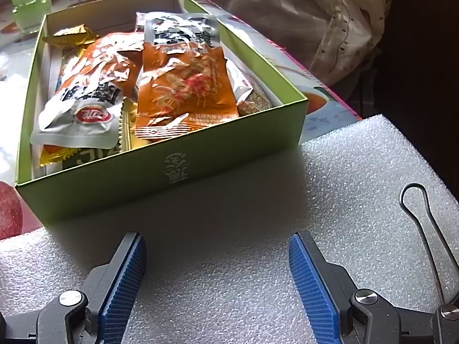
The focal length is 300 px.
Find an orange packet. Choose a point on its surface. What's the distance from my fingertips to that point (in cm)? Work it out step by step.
Where the fingertips would meet: pixel (217, 243), depth: about 12.9 cm
Orange packet: pixel (185, 92), depth: about 15.9 cm
Ahead = object depth - fingertip depth = 15.9 - 12.9 = 3.0 cm
Right of the fingertips: about -1.7 cm
Down from the fingertips: about -7.3 cm
Straight-line distance = sqrt(ahead^2 + right^2 + down^2) = sqrt(3.0^2 + (-1.7)^2 + (-7.3)^2) = 8.1 cm
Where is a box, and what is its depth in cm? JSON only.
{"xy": [124, 177], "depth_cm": 13.0}
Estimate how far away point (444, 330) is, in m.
0.051
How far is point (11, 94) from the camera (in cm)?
22.1
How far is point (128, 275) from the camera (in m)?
0.093
